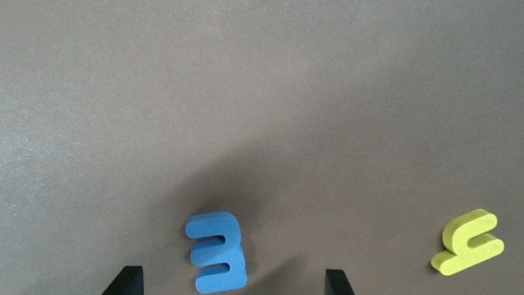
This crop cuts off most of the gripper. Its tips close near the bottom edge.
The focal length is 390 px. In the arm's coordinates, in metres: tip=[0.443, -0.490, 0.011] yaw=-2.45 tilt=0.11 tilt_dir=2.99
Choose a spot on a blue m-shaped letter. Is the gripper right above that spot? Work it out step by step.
Blue m-shaped letter: pixel (218, 253)
Where the gripper would land: (233, 279)
Gap right in the image ≈ -0.006 m
Gap up in the image ≈ 0.013 m
Image right, in the arm's axes = (cos(yaw), sin(yaw)) = (cos(-2.45), sin(-2.45)) = (-0.770, -0.638)
Image up, in the arm's axes = (-sin(yaw), cos(yaw)) = (0.638, -0.770)
Move = gap right × image right + gap up × image up = -0.006 × (-0.770, -0.638) + 0.013 × (0.638, -0.770) = (0.013, -0.006) m
Goal = tip + move = (0.443, -0.490) + (0.013, -0.006) = (0.456, -0.496) m
Distance to move = √(0.013² + (-0.006)²) = 0.014 m
Lined up (within 0.02 m)? 0.014 < 0.02, so yes
